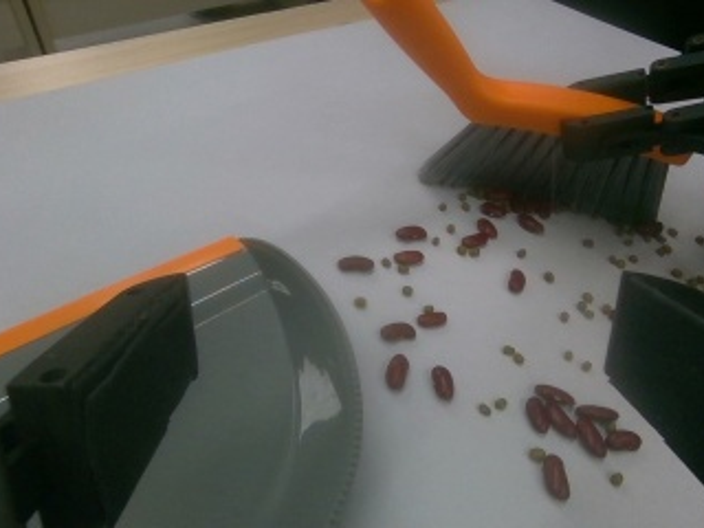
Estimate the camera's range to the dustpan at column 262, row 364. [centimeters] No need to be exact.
20 centimeters
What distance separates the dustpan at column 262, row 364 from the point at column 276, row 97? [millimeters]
222 millimeters
